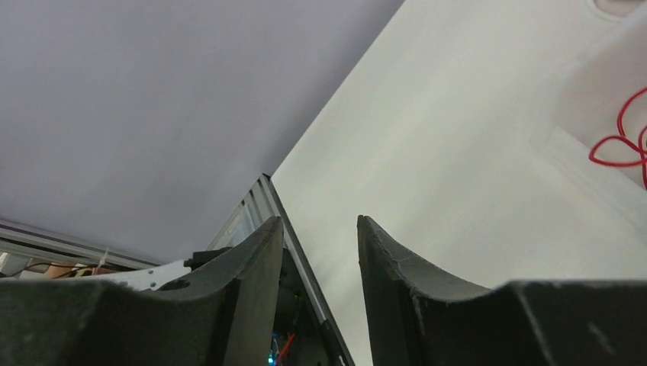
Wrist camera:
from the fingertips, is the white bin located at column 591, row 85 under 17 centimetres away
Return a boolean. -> false
